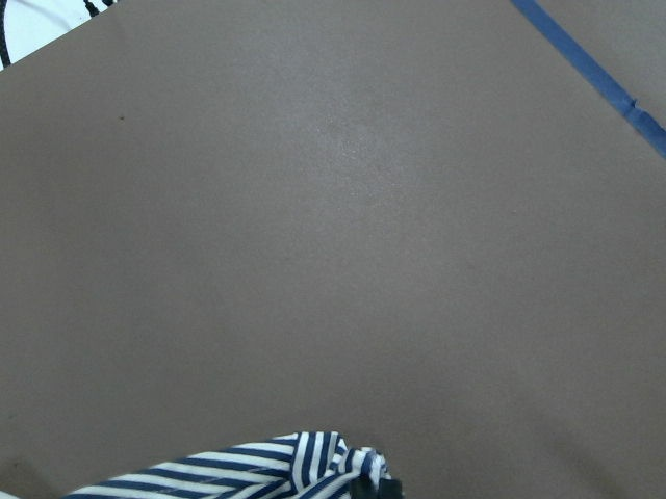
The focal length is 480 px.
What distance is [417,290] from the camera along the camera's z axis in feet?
0.709

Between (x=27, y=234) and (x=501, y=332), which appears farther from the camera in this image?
(x=27, y=234)

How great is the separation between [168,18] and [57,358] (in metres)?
0.201

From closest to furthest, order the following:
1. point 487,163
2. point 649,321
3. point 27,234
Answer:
point 649,321 → point 487,163 → point 27,234

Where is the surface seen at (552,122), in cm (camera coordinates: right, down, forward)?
(10.6, -6.1, 23.3)

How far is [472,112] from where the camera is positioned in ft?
0.790

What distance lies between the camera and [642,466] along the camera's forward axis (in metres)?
0.183

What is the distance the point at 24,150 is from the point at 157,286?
0.121 m

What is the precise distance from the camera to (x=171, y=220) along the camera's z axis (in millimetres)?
243

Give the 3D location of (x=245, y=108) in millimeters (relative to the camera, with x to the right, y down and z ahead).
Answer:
(-48, -75, 259)

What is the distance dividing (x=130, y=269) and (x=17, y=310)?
0.060m

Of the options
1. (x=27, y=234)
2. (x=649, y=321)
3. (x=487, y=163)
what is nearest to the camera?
(x=649, y=321)

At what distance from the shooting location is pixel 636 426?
0.615ft

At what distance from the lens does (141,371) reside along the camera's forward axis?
0.716ft

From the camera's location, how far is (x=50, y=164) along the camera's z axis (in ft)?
0.865

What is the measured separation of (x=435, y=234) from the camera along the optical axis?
0.733ft

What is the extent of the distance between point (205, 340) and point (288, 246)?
0.189 feet

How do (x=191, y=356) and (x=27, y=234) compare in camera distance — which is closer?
(x=191, y=356)

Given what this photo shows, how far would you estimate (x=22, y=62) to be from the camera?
0.290m

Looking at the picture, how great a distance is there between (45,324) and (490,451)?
211 millimetres

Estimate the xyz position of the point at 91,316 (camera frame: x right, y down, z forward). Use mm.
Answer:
(-117, 33, 231)

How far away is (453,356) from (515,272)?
0.153 ft

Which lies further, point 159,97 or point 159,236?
point 159,97
